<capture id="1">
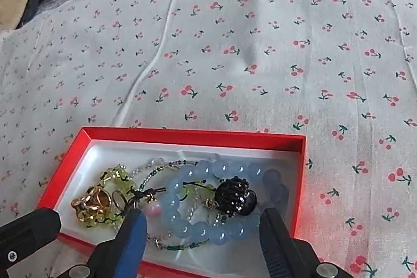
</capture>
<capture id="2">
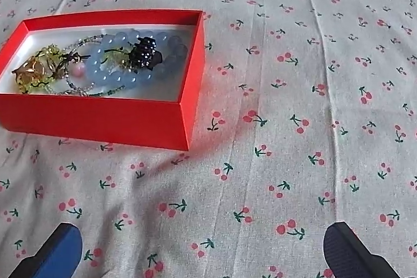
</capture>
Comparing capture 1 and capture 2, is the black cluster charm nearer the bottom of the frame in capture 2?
no
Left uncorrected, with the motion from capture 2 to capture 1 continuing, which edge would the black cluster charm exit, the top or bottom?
bottom
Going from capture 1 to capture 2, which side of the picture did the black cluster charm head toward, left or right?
left
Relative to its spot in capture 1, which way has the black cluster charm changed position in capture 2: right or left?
left
